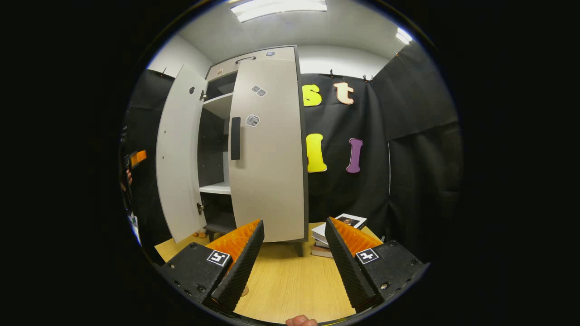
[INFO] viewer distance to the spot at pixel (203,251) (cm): 6.4
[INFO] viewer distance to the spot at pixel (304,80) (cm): 86.2
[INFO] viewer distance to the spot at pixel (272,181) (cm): 39.1
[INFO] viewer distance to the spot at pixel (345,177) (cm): 94.7
